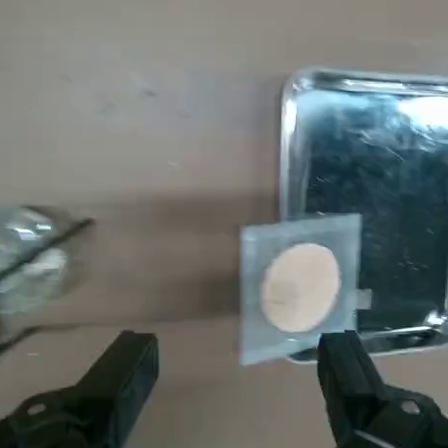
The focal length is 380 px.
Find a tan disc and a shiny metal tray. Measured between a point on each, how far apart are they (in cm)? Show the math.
Tan disc: at (300, 285), depth: about 33.6 cm
Shiny metal tray: at (388, 177), depth: about 35.9 cm
Offset across the image: about 13.2 cm
Depth offset = 35.9 - 33.6 = 2.3 cm
Total distance = sqrt(offset across the image^2 + depth offset^2) = sqrt(13.2^2 + 2.3^2) = 13.4 cm
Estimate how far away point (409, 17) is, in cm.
33.5
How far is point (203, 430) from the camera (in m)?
0.365
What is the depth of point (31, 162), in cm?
28.9
